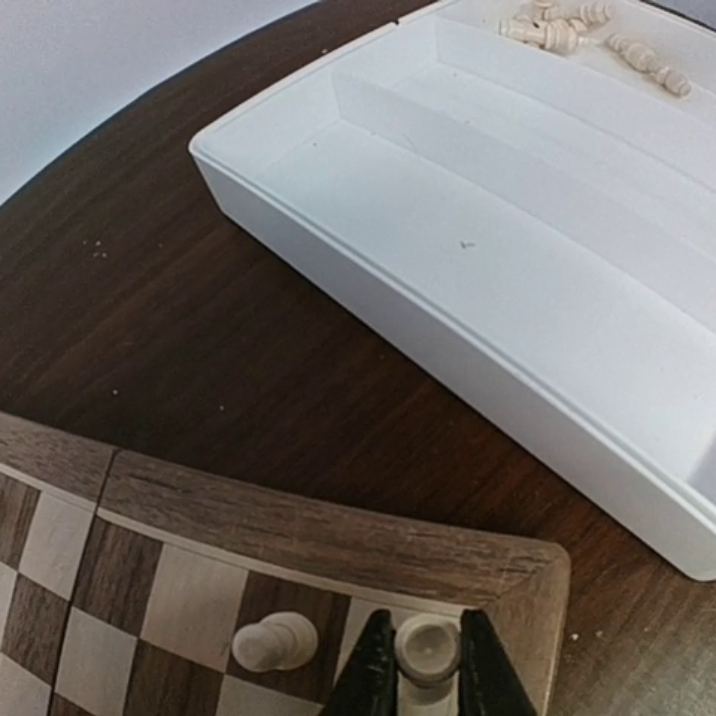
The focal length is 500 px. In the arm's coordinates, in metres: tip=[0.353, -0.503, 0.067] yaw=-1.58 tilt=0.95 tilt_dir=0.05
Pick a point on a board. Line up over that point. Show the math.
Board: pixel (114, 567)
Going straight down, the gripper lands at: (429, 633)
Offset right in the picture ~ -0.098 m
Offset up in the picture ~ 0.010 m
Picture right, in the arm's axes = (cos(yaw), sin(yaw)) = (cos(-1.58), sin(-1.58)) = (-0.009, -1.000)
Picture up, in the arm's axes = (-sin(yaw), cos(yaw)) = (1.000, -0.009)
Move = offset right * picture right + offset up * picture up = -0.098 * (-0.009, -1.000) + 0.010 * (1.000, -0.009) = (0.011, 0.098) m
Goal = tip + move = (0.353, -0.503) + (0.011, 0.098) = (0.364, -0.405) m
Distance to move = sqrt(0.011**2 + 0.098**2) = 0.099 m
Lined up before moving (within 0.02 m)? 0.099 >= 0.02, so no
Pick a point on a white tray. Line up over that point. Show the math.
White tray: pixel (634, 269)
Going straight down, the gripper lands at: (429, 633)
Offset right in the picture ~ 0.078 m
Offset up in the picture ~ 0.127 m
Picture right, in the arm's axes = (cos(yaw), sin(yaw)) = (cos(-1.58), sin(-1.58)) = (-0.009, -1.000)
Picture up, in the arm's axes = (-sin(yaw), cos(yaw)) = (1.000, -0.009)
Move = offset right * picture right + offset up * picture up = 0.078 * (-0.009, -1.000) + 0.127 * (1.000, -0.009) = (0.126, -0.079) m
Goal = tip + move = (0.353, -0.503) + (0.126, -0.079) = (0.479, -0.582) m
Distance to move = sqrt(0.126**2 + (-0.079)**2) = 0.149 m
Lined up before moving (within 0.02 m)? 0.149 >= 0.02, so no
